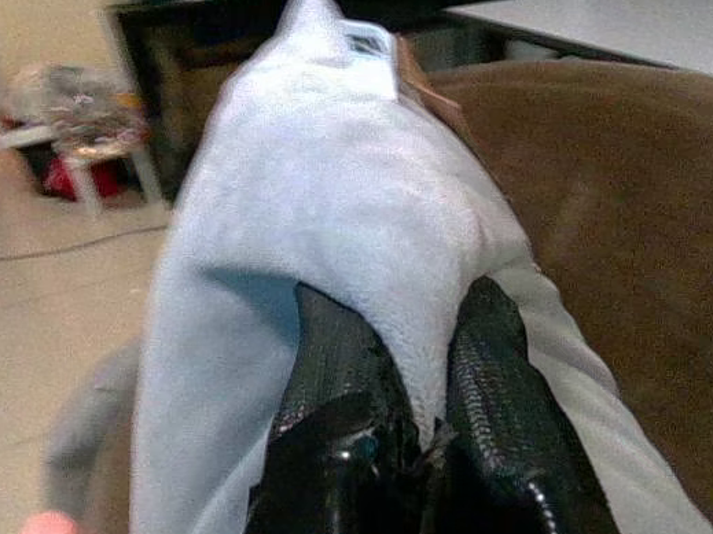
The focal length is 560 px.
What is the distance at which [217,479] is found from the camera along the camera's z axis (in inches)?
4.05

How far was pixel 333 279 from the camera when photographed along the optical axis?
0.08 m

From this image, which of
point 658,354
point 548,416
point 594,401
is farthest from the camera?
point 658,354

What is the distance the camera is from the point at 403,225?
0.254 feet

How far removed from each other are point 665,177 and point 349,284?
51.4cm

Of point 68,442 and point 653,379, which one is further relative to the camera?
point 68,442

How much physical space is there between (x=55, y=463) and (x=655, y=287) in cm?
69.0

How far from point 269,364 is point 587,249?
508 millimetres

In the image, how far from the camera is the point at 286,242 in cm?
9.5

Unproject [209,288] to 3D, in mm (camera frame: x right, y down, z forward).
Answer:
(-31, 5, 116)

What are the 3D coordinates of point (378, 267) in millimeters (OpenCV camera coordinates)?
(3, 0, 73)

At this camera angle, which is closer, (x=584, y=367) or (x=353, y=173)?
(x=353, y=173)

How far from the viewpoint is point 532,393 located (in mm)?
64

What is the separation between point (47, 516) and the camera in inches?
25.72

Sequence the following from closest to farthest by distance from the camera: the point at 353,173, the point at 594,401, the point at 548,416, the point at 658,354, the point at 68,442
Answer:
the point at 548,416 → the point at 353,173 → the point at 594,401 → the point at 658,354 → the point at 68,442

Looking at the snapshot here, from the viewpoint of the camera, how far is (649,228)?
19.72 inches

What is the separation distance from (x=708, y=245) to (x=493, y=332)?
1.553 ft

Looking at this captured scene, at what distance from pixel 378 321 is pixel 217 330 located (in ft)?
0.18

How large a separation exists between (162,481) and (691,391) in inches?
18.18

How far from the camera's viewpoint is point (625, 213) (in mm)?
521

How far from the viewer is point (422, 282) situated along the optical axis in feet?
0.23

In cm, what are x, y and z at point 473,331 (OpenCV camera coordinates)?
(1.4, 0.8, 7.0)

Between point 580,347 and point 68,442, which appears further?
point 68,442
